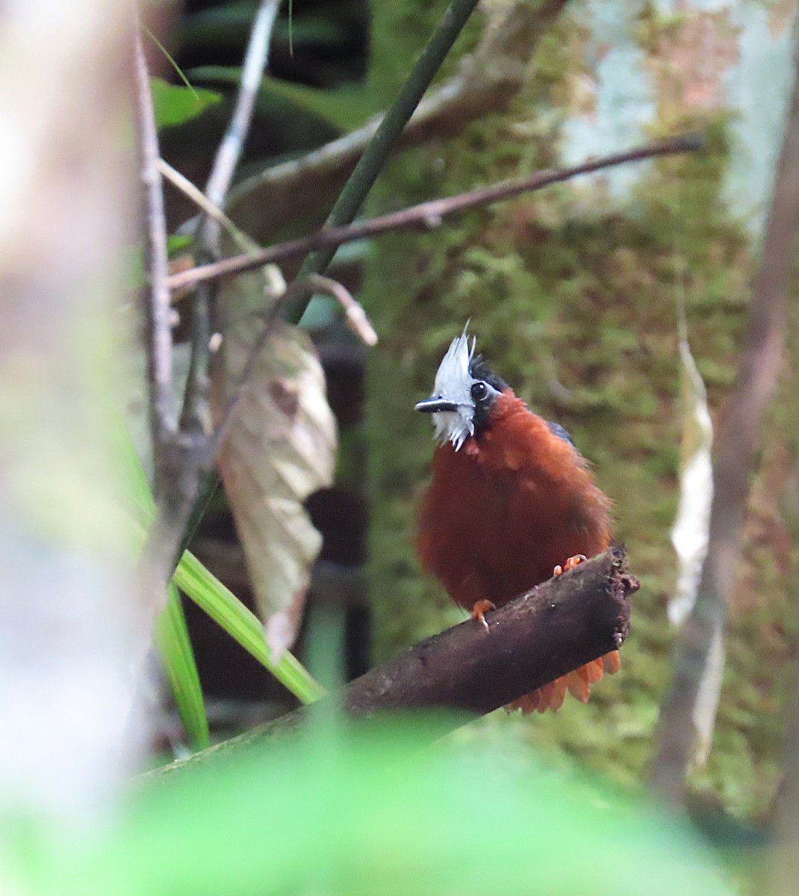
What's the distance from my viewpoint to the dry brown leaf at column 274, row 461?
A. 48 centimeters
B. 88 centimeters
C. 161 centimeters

A

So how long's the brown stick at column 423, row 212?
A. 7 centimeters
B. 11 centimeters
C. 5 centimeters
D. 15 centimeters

D

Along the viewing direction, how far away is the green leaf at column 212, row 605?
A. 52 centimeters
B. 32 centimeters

A

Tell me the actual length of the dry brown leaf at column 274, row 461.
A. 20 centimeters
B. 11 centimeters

B

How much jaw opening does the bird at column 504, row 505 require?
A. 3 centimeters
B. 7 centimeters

B

